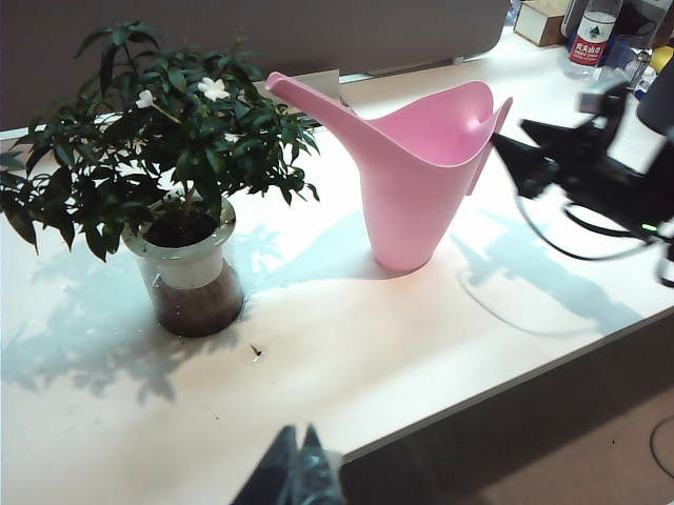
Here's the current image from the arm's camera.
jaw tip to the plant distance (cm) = 30.6
